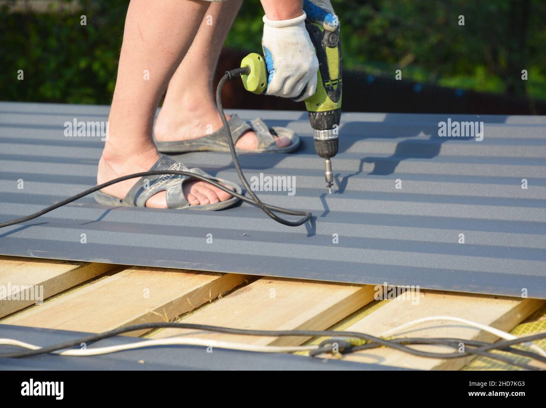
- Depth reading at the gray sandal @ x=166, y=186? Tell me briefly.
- I'd estimate 1.94 m.
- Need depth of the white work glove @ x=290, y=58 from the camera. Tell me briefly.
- Approximately 1.78 m.
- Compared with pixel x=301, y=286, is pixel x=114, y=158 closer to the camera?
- No
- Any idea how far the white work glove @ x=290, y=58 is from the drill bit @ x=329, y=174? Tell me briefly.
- Just about 0.26 m.
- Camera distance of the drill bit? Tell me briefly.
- 1.91 m or so.
